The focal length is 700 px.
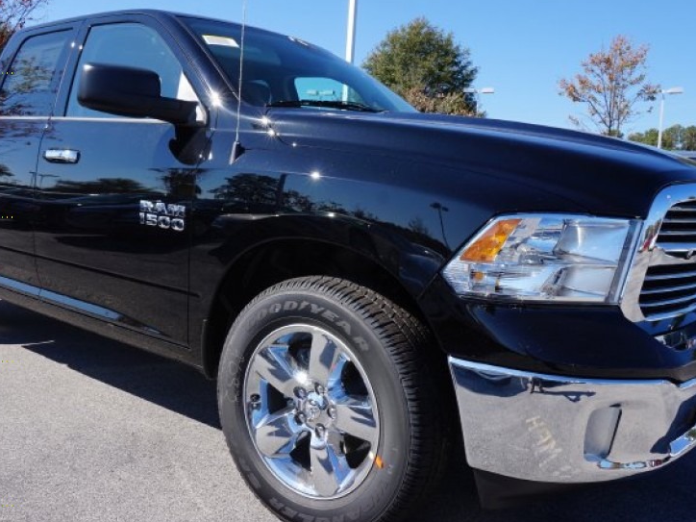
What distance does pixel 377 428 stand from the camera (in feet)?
7.21

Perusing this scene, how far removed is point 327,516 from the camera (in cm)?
230

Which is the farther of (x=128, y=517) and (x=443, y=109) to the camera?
(x=443, y=109)

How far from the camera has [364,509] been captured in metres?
2.22

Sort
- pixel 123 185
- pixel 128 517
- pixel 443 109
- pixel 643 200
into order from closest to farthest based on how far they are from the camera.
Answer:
pixel 643 200, pixel 128 517, pixel 123 185, pixel 443 109

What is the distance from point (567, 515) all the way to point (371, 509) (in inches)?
36.2

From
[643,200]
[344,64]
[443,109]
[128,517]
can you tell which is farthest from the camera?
[443,109]

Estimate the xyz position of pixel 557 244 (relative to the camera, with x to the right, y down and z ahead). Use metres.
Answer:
(0.58, -0.05, 1.99)

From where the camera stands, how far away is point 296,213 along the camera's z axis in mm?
2333

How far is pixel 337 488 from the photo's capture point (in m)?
2.32

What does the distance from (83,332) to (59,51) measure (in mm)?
2130

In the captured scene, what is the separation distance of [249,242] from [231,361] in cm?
44

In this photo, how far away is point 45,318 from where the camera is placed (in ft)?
17.5

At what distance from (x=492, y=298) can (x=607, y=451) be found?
0.53 m

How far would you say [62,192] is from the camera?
3174 mm

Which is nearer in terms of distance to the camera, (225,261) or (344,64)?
(225,261)

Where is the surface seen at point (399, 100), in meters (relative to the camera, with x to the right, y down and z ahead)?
(0.28, -0.88, 3.85)

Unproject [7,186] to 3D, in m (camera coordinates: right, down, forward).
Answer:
(-1.76, -0.38, 3.52)

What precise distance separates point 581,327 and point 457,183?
0.53 metres

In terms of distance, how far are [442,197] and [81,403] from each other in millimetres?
2377

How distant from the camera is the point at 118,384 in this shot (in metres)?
3.88

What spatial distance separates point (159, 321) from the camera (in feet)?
9.45
